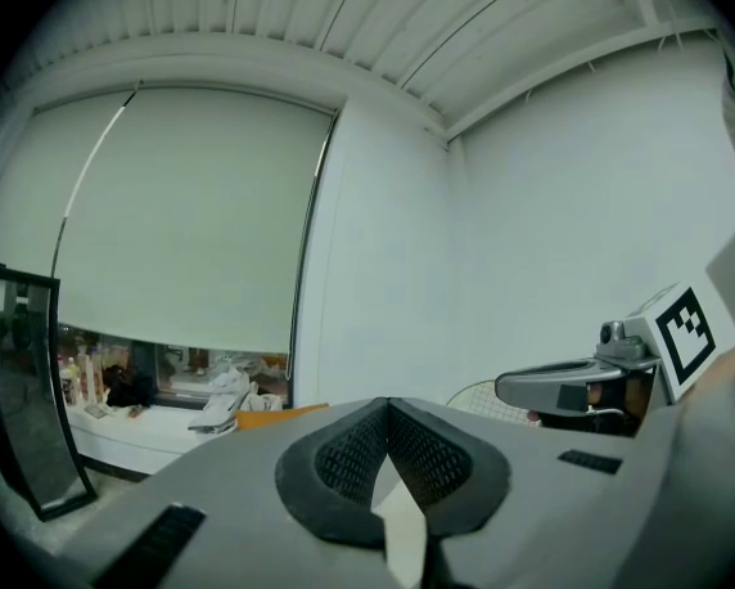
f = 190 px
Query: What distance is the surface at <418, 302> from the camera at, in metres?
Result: about 1.225 m
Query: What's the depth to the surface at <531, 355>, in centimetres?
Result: about 85.2 cm
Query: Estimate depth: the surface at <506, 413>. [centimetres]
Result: about 79.6 cm
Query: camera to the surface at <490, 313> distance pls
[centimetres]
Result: about 111.8 cm
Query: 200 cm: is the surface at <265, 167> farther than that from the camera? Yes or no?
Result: no
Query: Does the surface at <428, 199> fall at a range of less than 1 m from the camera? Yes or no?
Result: no
